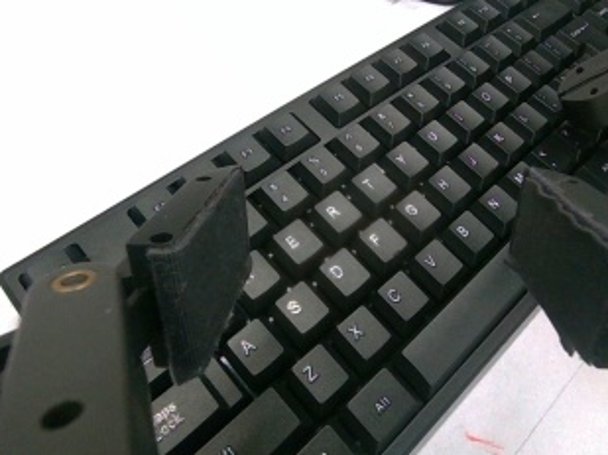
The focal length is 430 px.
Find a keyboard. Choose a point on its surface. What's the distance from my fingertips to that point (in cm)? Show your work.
Where the fingertips would meet: pixel (371, 217), depth ≈ 10.8 cm
Keyboard: pixel (384, 304), depth ≈ 14.3 cm
Forward = object depth − fingertip depth = 14.3 − 10.8 = 3.5 cm
Right of the fingertips ≈ 0.6 cm
Down from the fingertips ≈ 2.7 cm
Straight-line distance = √(forward² + right² + down²) = √(3.5² + 0.6² + 2.7²) = 4.5 cm
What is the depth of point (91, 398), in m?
0.052
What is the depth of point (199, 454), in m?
0.116
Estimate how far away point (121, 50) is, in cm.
21.0
